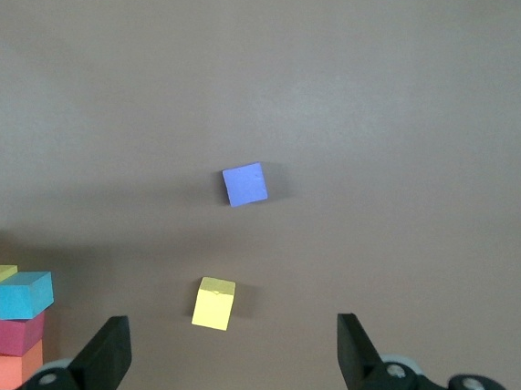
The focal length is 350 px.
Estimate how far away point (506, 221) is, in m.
0.618
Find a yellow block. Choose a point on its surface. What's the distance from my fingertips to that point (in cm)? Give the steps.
Where the fingertips would meet: pixel (234, 320), depth ≈ 16.4 cm
Yellow block: pixel (213, 304), depth ≈ 57.5 cm
Ahead = object depth − fingertip depth = 57.5 − 16.4 = 41.1 cm
Right of the fingertips ≈ -6.1 cm
Down from the fingertips ≈ 12.4 cm
Straight-line distance = √(ahead² + right² + down²) = √(41.1² + (-6.1)² + 12.4²) = 43.4 cm
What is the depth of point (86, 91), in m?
0.591
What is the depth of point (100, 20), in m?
0.577
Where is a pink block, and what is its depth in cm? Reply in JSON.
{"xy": [13, 336], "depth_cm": 57.9}
